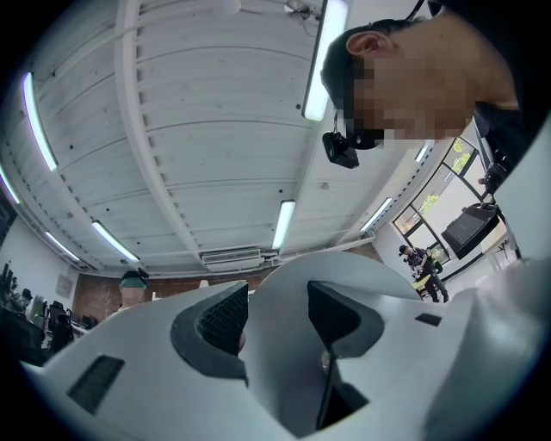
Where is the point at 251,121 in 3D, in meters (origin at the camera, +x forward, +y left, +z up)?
(1.134, 0.246, 1.008)

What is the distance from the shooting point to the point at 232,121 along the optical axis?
108.4 cm

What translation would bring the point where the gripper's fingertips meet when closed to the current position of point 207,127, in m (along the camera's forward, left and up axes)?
(0.956, 0.694, 0.978)

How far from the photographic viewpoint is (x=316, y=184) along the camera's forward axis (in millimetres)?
2027

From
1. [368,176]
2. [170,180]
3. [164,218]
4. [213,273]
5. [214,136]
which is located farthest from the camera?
[213,273]

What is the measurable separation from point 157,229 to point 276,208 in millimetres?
2194

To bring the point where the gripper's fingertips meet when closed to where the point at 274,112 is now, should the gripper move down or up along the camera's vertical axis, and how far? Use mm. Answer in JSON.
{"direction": "up", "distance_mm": 1152}

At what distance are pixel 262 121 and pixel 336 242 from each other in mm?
3748

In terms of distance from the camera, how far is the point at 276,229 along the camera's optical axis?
203.8 cm

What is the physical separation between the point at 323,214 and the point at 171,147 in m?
2.800

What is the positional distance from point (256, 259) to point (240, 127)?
2.582m

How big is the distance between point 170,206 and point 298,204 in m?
1.881

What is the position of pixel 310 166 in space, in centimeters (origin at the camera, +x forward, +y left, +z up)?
(149.5, -42.3, 64.3)

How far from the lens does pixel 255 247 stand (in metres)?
2.846

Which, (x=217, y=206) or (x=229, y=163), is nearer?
(x=229, y=163)

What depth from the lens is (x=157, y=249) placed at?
7.341ft

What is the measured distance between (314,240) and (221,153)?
10.516ft

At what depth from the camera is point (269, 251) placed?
316.7 centimetres

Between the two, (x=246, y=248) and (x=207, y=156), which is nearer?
(x=207, y=156)

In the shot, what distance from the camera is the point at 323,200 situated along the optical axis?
237.4cm

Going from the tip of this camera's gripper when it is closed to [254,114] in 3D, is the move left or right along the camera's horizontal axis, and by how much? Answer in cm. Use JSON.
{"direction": "left", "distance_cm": 22.3}

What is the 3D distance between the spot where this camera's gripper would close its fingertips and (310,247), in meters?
4.061

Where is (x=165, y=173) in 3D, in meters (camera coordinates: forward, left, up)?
(1.255, 1.342, 0.557)

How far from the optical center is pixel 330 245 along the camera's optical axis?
414.8 cm

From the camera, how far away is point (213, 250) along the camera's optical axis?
242.1 cm

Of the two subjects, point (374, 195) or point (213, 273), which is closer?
point (374, 195)

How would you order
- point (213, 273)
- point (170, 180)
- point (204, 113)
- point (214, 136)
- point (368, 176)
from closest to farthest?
point (204, 113), point (214, 136), point (170, 180), point (368, 176), point (213, 273)
